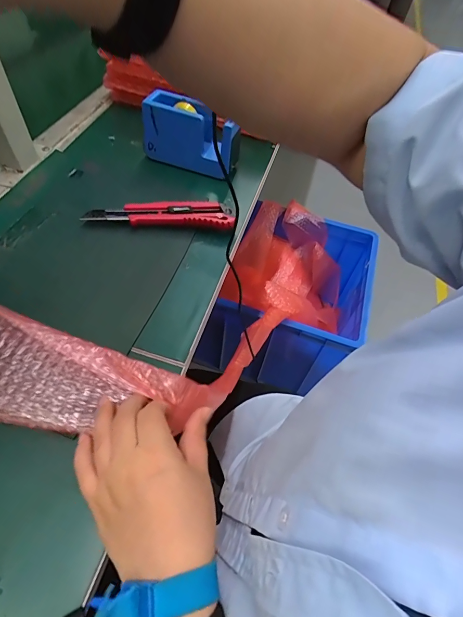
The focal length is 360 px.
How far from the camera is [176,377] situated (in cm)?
31.4

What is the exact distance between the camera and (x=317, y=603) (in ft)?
0.506

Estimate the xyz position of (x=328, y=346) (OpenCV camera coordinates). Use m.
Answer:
(0.227, 0.089, 0.840)

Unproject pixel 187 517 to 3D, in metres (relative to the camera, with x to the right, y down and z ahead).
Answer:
(-0.028, 0.133, 0.227)

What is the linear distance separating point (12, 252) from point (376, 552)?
1.387ft

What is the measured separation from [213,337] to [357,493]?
0.814m

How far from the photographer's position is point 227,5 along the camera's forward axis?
25.0cm

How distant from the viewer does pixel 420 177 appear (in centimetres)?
21.1

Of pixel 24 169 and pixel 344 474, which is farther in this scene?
pixel 24 169

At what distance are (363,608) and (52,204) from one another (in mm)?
478

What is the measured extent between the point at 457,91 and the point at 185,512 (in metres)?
0.297

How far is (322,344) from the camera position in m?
0.862

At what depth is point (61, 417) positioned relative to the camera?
0.290 metres

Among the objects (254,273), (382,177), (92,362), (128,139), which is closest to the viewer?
(382,177)

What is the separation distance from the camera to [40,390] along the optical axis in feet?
0.986

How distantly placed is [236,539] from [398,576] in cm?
16.2

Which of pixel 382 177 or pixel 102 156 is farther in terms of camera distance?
pixel 102 156

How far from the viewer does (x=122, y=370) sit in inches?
12.47

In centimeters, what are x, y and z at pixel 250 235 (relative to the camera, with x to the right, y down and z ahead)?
(5.6, -21.6, 105.4)

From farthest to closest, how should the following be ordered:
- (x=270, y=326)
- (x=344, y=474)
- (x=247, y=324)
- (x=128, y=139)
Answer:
(x=247, y=324), (x=270, y=326), (x=128, y=139), (x=344, y=474)

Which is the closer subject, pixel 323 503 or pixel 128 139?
pixel 323 503

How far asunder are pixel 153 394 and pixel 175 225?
0.215 meters

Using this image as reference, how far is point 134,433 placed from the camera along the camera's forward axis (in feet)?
0.837
